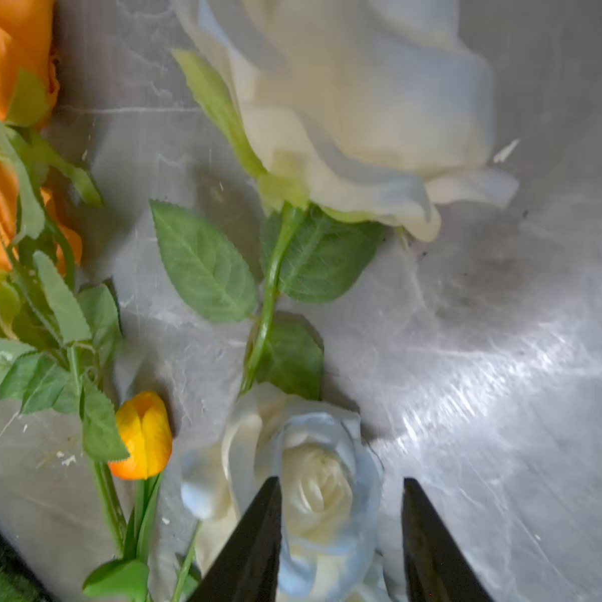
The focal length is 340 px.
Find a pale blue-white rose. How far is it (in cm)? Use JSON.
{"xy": [292, 437], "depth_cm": 13.2}
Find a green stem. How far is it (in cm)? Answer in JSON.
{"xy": [279, 252], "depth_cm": 12.6}
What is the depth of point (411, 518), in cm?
7.8
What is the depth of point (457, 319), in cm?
13.4
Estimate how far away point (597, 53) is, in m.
0.097
